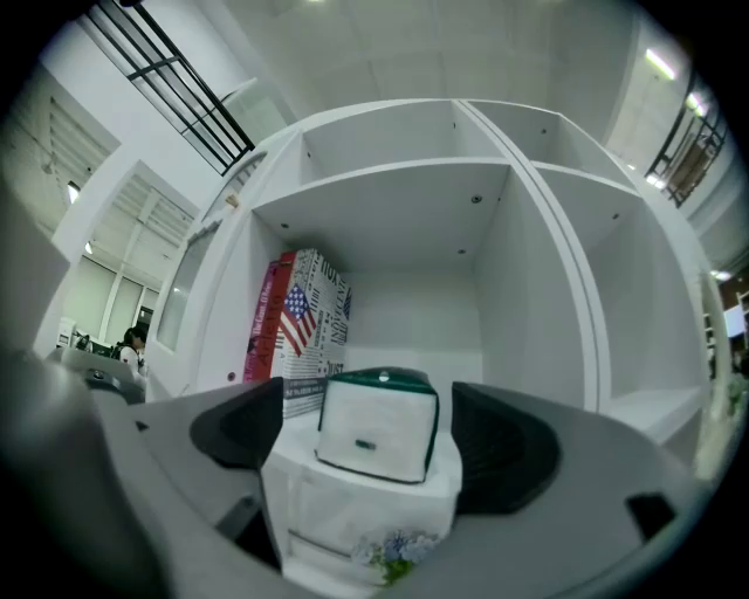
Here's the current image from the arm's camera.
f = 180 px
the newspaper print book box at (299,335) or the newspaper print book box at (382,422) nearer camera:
newspaper print book box at (382,422)
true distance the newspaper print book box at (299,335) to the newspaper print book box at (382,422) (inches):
6.5
